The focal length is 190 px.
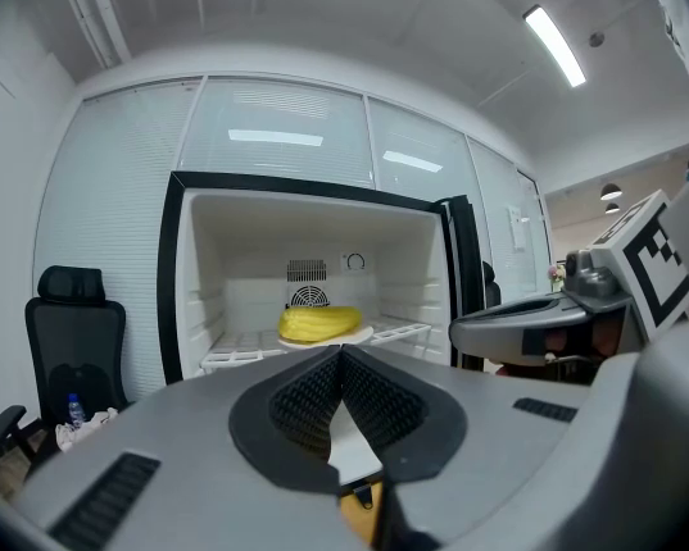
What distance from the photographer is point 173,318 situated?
0.151 metres

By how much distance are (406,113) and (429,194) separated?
0.707 meters

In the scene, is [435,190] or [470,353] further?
[435,190]

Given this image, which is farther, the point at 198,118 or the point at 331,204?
the point at 198,118

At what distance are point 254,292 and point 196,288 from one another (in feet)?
0.575

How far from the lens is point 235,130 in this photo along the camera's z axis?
0.753 m

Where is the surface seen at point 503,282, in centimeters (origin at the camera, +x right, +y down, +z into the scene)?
(141.3, 9.6, 145.7)

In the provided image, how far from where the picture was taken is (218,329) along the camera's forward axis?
0.923 feet

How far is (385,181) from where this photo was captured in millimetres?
1038

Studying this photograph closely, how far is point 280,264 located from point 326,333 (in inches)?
7.75

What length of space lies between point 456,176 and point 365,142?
81.0 centimetres

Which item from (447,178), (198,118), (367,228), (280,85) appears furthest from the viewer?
(447,178)

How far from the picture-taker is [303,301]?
15.85 inches

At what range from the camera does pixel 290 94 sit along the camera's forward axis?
85.7 cm

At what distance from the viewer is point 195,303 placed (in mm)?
187

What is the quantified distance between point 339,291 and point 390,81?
1.826m

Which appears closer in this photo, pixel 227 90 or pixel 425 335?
pixel 425 335

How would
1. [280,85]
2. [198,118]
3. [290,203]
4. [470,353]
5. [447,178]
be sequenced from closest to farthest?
[470,353], [290,203], [198,118], [280,85], [447,178]

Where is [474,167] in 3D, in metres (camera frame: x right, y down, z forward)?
(1.183, -0.948, 1.392)

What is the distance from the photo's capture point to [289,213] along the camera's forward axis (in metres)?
0.234

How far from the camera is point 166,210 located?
5.78 inches

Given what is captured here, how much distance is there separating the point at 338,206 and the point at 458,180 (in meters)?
1.544

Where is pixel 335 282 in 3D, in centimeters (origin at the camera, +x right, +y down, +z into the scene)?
(-2.0, 1.6, 43.6)
